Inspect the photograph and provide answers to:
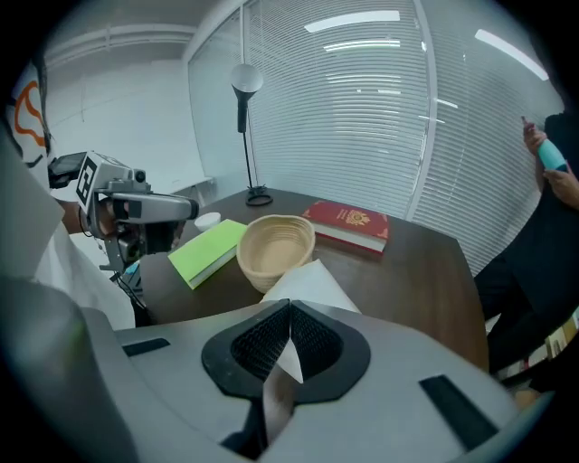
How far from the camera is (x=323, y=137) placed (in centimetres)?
61.7

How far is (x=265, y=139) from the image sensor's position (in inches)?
32.22

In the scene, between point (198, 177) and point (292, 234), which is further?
point (198, 177)

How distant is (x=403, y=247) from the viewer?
356 mm

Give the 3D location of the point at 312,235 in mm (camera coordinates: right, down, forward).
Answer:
(46, 6, 276)

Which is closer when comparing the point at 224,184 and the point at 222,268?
the point at 222,268

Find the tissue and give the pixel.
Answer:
[308, 282]

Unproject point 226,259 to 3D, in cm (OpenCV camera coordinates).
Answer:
(-16.8, 7.2, 33.7)

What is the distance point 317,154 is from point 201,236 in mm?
690

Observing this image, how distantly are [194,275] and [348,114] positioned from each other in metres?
0.844

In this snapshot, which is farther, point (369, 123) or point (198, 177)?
point (198, 177)

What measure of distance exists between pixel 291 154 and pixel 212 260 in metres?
0.753

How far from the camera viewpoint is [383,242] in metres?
0.327

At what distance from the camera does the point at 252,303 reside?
0.246m

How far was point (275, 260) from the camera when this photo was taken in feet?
1.098

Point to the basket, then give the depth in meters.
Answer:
(274, 246), 0.374 meters

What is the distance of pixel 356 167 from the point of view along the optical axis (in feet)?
1.982

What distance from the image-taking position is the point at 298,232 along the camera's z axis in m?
0.360

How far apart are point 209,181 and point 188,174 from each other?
0.967 feet
